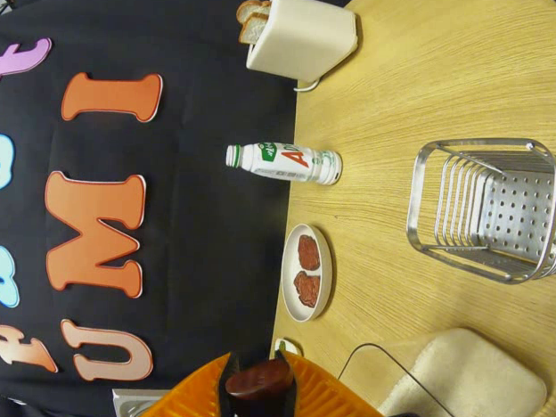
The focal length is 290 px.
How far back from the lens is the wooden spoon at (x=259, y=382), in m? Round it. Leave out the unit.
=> 0.09
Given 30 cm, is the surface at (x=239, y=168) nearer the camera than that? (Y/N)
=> N
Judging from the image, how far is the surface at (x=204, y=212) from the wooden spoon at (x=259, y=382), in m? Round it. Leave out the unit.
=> 0.66
